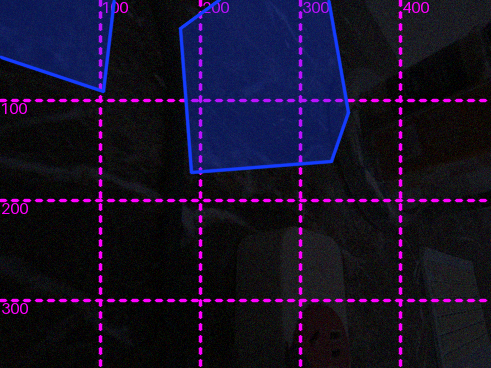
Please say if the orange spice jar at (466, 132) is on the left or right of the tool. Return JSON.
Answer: {"estimate": "right"}
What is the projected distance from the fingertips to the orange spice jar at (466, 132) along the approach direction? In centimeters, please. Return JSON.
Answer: {"estimate_cm": 10.7}
